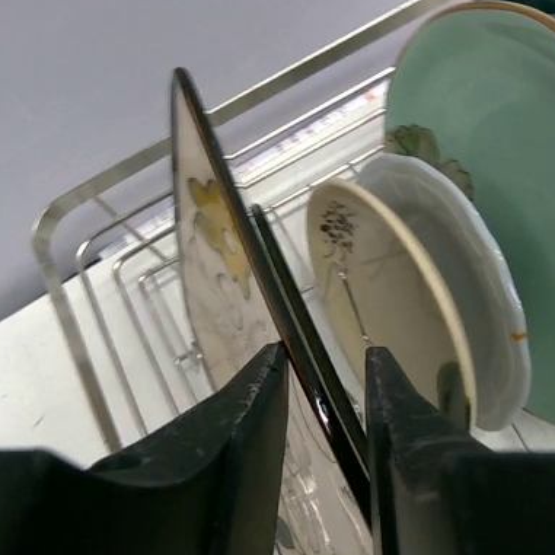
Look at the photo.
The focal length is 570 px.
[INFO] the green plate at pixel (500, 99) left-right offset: Right by 0.067 m.
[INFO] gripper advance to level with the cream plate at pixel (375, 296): 0.104 m.
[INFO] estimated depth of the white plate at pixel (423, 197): 0.248 m.
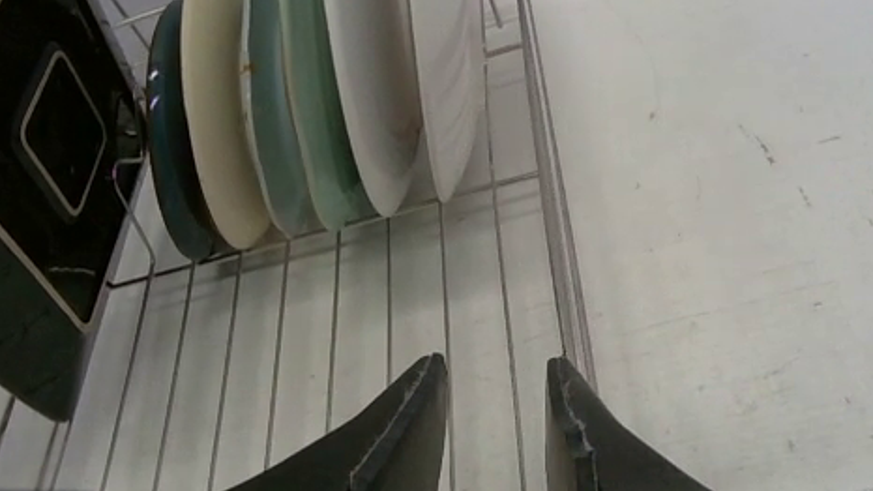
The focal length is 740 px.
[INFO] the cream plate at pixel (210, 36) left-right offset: Left by 0.136 m.
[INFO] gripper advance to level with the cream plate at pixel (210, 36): 0.214 m.
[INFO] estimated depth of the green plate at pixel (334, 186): 0.320 m.
